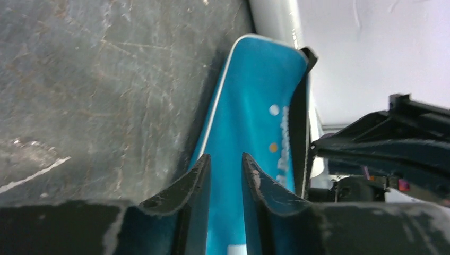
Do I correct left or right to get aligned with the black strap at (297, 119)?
Right.
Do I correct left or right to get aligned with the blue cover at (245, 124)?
Right.
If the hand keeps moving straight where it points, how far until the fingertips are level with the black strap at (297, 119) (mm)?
75 mm.
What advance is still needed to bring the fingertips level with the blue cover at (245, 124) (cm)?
5.8 cm.
